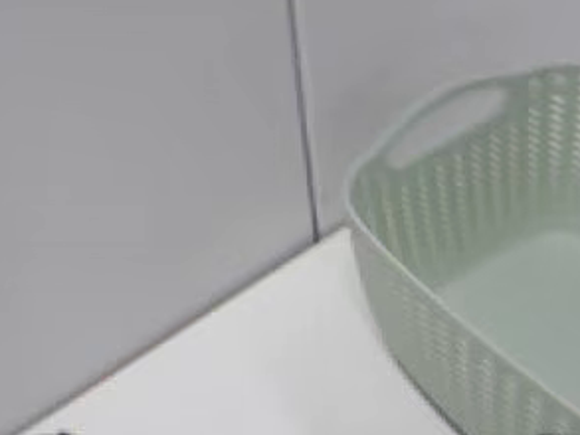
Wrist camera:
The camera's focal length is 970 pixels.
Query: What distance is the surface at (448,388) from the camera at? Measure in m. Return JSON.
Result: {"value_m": 0.382}
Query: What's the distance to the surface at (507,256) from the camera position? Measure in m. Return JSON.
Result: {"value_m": 0.477}
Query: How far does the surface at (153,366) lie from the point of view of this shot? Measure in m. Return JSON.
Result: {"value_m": 0.450}
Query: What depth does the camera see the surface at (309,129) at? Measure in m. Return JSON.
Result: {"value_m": 0.471}
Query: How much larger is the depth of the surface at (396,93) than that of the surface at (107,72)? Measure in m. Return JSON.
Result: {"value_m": 0.122}
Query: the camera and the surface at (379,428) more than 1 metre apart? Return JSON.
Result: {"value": false}
